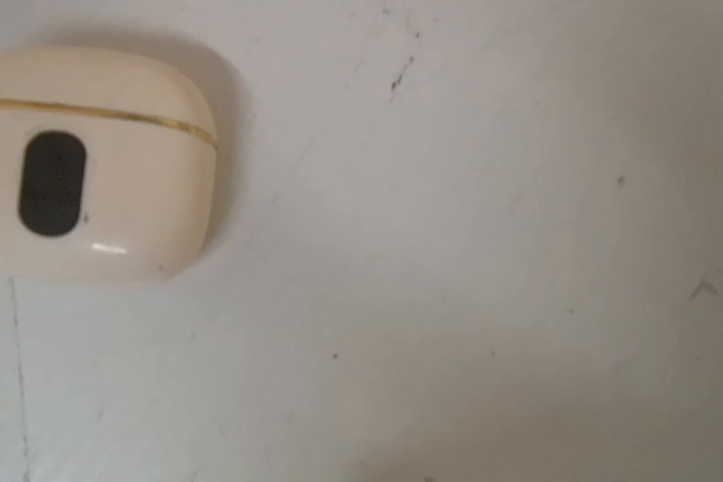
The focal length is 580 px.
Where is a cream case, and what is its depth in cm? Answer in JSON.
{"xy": [80, 163], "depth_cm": 11.3}
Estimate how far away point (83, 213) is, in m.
0.11
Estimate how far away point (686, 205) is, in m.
0.13
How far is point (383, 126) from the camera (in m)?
0.13
